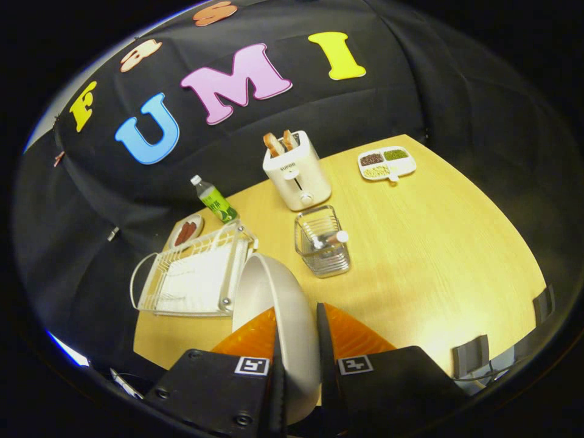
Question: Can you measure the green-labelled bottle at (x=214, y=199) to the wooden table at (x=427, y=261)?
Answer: 55.4 cm.

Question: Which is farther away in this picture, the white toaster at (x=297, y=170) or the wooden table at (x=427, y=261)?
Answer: The white toaster.

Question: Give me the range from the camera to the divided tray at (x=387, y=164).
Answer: 46.4 cm.

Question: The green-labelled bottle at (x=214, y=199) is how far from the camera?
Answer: 55.4 cm.

